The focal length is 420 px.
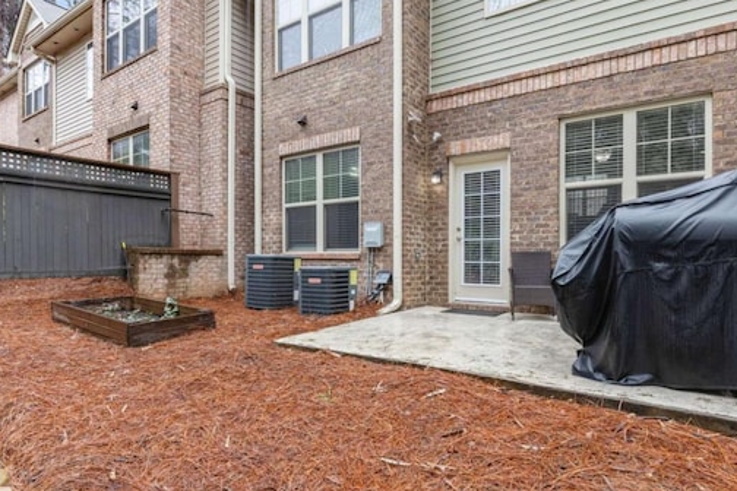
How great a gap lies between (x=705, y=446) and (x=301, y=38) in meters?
6.96

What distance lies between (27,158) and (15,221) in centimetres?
84

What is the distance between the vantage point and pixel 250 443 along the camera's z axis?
1914mm

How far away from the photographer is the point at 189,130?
24.4 ft

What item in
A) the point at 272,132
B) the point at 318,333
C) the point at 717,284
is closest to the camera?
the point at 717,284

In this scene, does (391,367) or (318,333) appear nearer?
(391,367)

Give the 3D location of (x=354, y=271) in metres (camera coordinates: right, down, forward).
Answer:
(-0.20, 0.37, 5.78)

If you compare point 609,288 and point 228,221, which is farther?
point 228,221

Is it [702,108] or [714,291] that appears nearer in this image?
[714,291]

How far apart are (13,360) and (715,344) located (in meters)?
4.72

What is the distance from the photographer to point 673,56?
4.55m

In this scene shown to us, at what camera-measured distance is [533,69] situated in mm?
5358

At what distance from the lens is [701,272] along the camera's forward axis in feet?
7.60

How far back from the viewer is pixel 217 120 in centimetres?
735

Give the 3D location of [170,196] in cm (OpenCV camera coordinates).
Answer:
(-333, -81, 699)

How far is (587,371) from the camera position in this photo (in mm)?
2605

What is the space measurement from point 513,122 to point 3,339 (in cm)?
599

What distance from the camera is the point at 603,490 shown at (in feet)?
5.07

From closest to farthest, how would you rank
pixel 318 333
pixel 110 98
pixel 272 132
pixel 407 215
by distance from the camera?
pixel 318 333
pixel 407 215
pixel 272 132
pixel 110 98

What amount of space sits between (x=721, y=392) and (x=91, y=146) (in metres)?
11.4

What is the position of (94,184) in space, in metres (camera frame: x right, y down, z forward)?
(-4.05, -0.88, 6.13)

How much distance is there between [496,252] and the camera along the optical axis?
5.61m

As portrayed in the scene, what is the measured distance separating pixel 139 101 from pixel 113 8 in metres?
2.50
